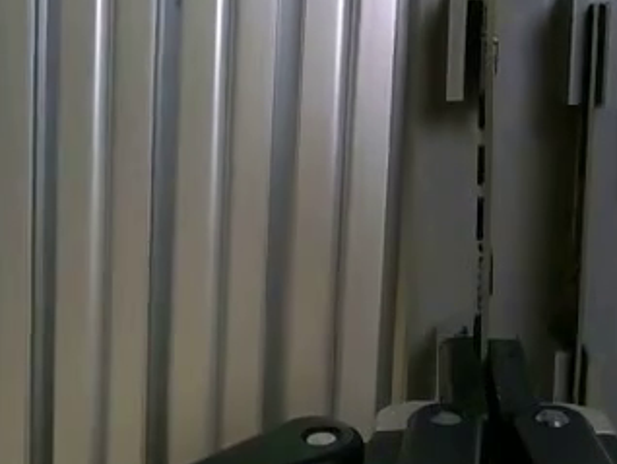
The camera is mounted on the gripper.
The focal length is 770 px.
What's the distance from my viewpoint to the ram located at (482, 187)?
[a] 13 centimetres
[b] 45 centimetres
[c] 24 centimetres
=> c
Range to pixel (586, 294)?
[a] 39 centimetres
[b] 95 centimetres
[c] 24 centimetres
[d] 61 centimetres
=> c
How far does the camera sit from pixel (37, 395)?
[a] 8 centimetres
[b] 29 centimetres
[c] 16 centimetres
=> b
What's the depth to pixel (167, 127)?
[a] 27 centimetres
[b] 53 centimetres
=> a
